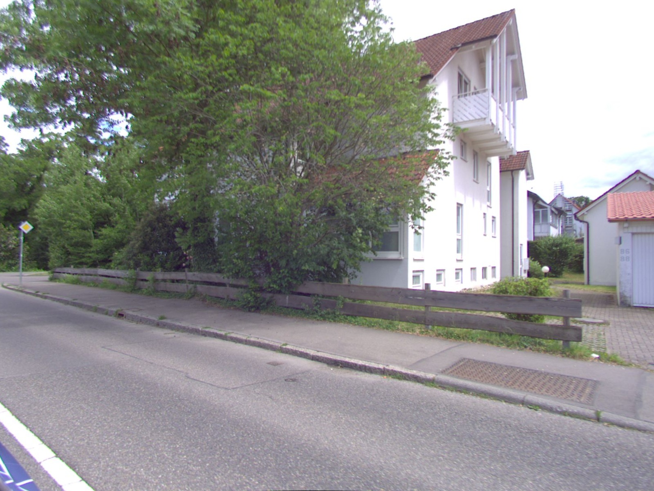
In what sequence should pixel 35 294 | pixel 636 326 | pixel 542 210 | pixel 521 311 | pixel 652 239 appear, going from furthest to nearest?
1. pixel 542 210
2. pixel 35 294
3. pixel 652 239
4. pixel 636 326
5. pixel 521 311

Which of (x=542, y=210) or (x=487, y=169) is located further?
(x=542, y=210)

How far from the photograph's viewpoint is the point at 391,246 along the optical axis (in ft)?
43.5

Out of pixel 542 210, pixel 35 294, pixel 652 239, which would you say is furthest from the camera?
pixel 542 210

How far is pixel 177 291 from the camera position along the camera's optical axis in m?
12.6

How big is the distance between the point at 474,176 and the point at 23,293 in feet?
66.3

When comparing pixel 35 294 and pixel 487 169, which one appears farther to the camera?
pixel 487 169

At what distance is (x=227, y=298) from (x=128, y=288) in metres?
7.07

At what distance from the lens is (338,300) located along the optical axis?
8.78m

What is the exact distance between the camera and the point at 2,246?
3488 centimetres

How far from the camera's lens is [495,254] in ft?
74.8

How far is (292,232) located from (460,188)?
9854 millimetres

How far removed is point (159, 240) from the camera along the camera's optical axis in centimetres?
1643

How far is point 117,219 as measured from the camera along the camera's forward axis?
20561mm

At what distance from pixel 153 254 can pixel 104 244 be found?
20.4 ft

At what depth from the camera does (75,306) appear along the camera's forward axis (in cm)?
1242

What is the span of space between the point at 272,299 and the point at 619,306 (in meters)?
9.93

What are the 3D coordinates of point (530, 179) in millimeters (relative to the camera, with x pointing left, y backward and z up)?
(-13379, -27299, 4209)

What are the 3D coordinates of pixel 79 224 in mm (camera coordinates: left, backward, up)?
(13296, -21531, 1114)

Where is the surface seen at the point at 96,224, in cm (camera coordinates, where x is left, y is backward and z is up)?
(1330, -2309, 116)

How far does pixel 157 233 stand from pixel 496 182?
18.1 meters

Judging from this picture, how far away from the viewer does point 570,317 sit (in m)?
6.08

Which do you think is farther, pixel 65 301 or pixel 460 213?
pixel 460 213
